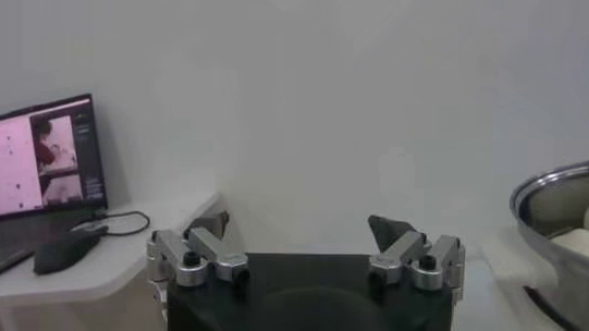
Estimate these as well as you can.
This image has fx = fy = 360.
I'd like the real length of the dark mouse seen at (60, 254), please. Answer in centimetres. 12.1 cm.
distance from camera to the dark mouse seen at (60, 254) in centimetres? 50.5 cm.
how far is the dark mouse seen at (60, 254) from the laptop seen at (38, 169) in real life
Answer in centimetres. 40.2 cm.
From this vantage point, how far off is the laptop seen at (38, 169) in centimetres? 81.2 cm.
